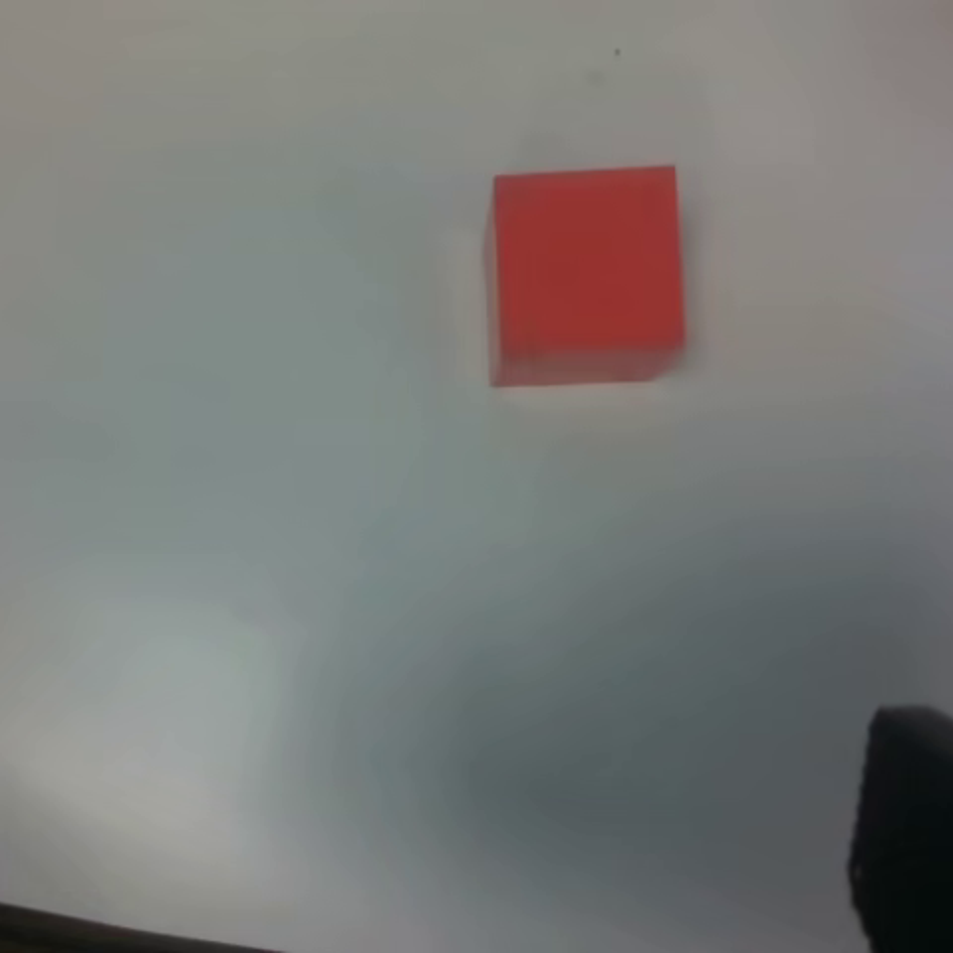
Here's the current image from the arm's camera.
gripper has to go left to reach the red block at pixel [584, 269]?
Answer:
No
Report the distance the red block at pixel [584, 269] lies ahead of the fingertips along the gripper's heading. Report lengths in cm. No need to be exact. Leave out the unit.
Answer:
16
